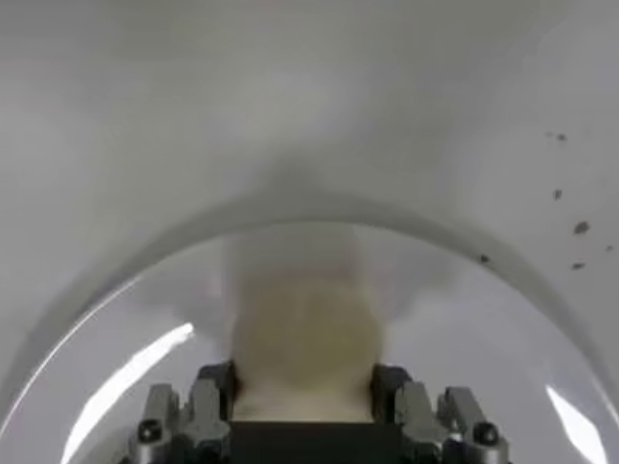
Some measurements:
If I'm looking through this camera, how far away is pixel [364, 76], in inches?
Looks like 11.8 inches.

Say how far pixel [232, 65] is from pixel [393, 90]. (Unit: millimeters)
Around 94 millimeters, point to point.

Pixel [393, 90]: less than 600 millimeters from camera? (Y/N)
Y.

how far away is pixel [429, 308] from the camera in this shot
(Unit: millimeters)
About 275 millimeters from the camera.

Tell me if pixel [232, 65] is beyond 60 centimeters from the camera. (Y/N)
N.

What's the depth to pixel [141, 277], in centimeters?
Close to 25.6 centimeters.

